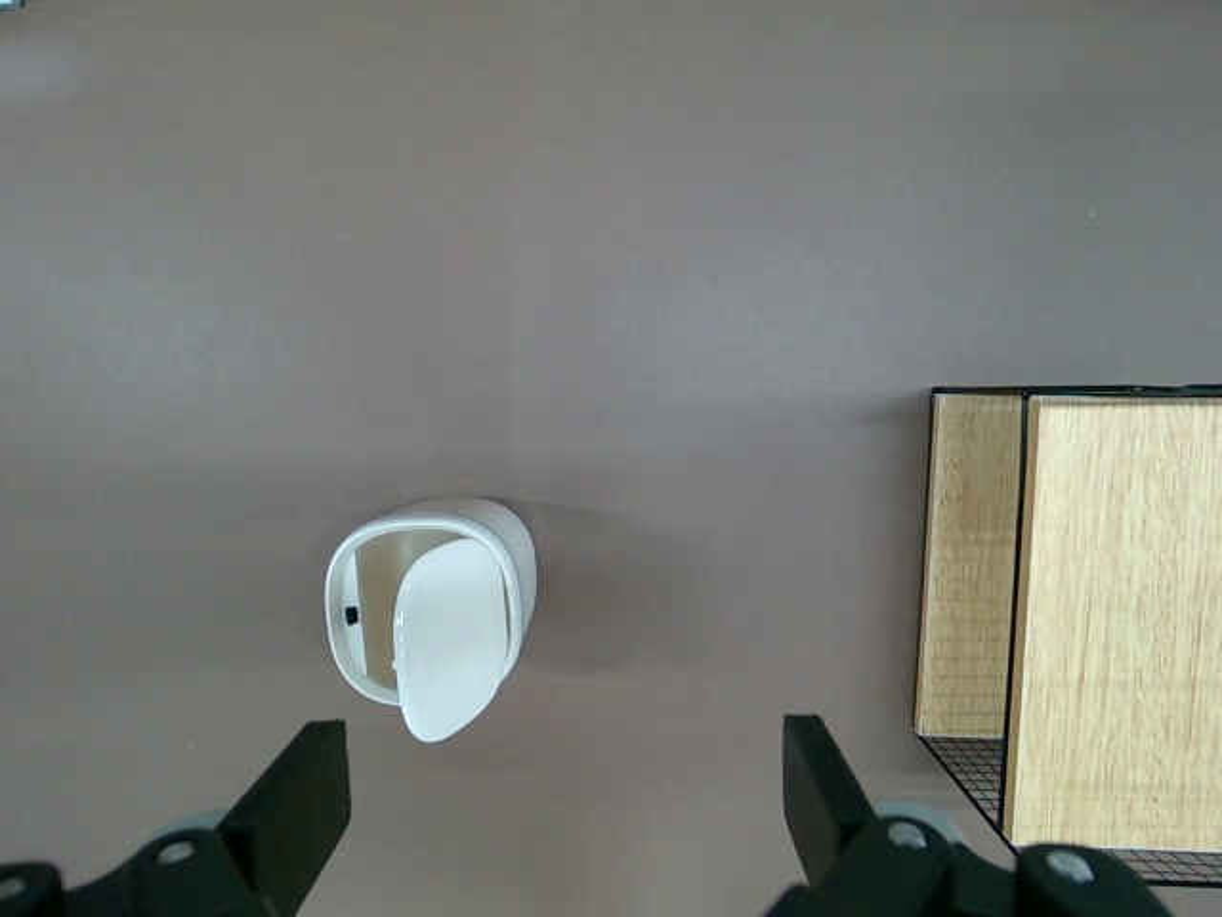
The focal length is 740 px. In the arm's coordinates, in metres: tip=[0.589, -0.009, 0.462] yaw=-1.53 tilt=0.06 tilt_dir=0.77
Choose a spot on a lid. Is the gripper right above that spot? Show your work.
Lid: at (453, 648)
Spot straight below the gripper: (631, 474)
Error right in the picture ≈ -0.102 m
Error up in the picture ≈ -0.083 m
Picture right, in the arm's axes = (cos(yaw), sin(yaw)) = (cos(-1.53), sin(-1.53)) = (0.041, -0.999)
Picture up, in the arm's axes = (-sin(yaw), cos(yaw)) = (0.999, 0.041)
Move = error right × picture right + error up × picture up = -0.102 × (0.041, -0.999) + (-0.083) × (0.999, 0.041) = (-0.087, 0.098) m
New position = tip + move = (0.589, -0.009) + (-0.087, 0.098) = (0.502, 0.089) m
Distance to move = √((-0.087)² + 0.098²) = 0.131 m
Lined up (within 0.02 m)? 0.131 ≥ 0.02, so no
